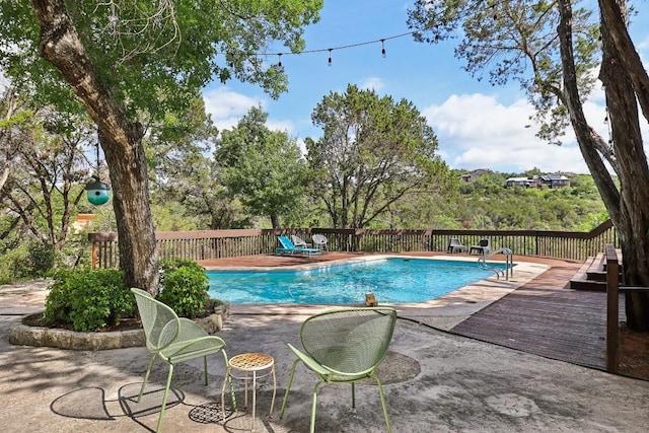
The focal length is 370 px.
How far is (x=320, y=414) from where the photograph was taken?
7.34 ft

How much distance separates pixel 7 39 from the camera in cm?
429

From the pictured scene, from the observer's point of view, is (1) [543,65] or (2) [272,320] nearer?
(2) [272,320]

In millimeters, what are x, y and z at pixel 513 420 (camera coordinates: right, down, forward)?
(1098, 1184, 2168)

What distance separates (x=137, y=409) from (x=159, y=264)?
2033 millimetres

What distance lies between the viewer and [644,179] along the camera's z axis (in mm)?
3625

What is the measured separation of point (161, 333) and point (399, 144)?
483 inches

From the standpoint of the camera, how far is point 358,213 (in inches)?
652

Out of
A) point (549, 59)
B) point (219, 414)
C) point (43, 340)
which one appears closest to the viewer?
point (219, 414)

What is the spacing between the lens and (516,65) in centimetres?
782

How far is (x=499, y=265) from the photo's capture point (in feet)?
32.7

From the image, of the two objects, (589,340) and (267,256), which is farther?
(267,256)

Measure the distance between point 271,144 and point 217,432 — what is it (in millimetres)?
14078

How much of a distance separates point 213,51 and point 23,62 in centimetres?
248

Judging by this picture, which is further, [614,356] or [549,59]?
[549,59]

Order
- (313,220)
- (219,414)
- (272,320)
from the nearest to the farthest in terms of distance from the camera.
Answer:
(219,414) < (272,320) < (313,220)

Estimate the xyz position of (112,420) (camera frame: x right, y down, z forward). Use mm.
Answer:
(-1228, 1178, 2158)

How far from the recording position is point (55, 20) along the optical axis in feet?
9.67

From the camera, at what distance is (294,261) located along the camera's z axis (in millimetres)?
10508

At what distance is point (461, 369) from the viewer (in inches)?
116

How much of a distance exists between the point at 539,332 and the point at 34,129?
32.3 feet

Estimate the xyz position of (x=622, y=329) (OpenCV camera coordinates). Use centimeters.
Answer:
(317, 120, 398)

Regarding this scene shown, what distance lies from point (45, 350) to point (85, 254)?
680cm
